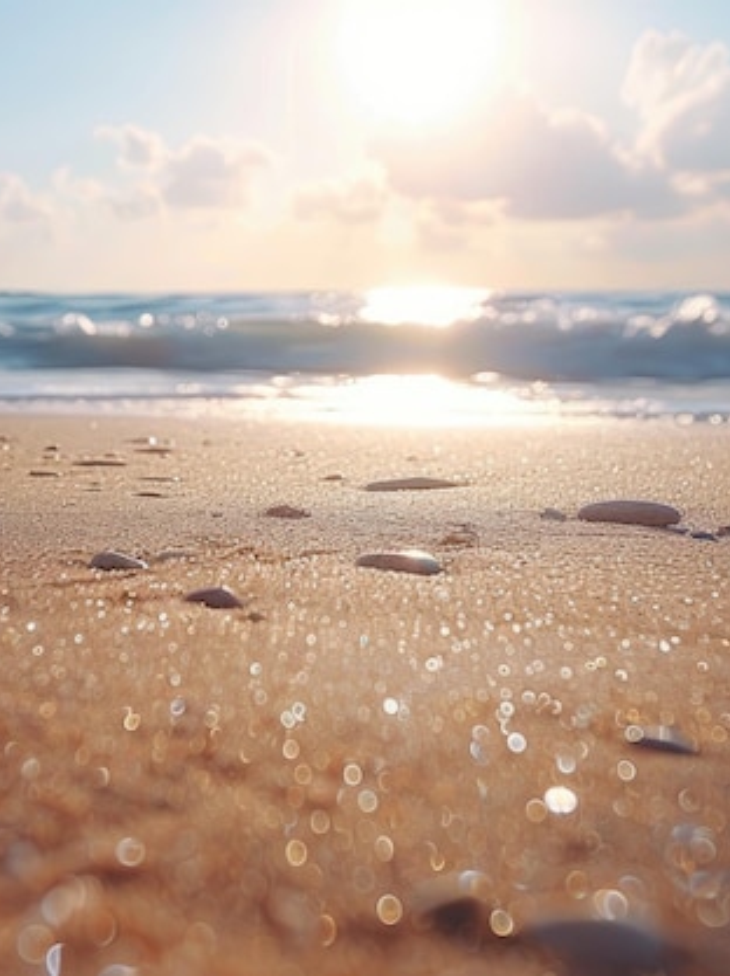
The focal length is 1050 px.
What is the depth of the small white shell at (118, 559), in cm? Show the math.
Endpoints: (89, 562), (145, 562)
True size ≈ 2.3 cm
Apparent size = 145 − 89 = 56 px
Depth = focal length × true size / apparent size = 1050 × 2.3 / 56 = 43.1 cm
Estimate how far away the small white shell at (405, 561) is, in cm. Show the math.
Endpoints: (356, 559), (445, 568)
True size ≈ 3.7 cm
Apparent size = √((445 − 356)² + (568 − 559)²) = 89 px
Depth = focal length × true size / apparent size = 1050 × 3.7 / 89 = 43.7 cm
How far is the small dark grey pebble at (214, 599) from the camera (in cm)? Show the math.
Endpoints: (184, 600), (242, 600)
True size ≈ 2.0 cm
Apparent size = 242 − 184 = 58 px
Depth = focal length × true size / apparent size = 1050 × 2.0 / 58 = 36.2 cm
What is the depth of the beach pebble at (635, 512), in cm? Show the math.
Endpoints: (580, 509), (682, 516)
True size ≈ 5.6 cm
Apparent size = √((682 − 580)² + (516 − 509)²) = 102 px
Depth = focal length × true size / apparent size = 1050 × 5.6 / 102 = 57.6 cm
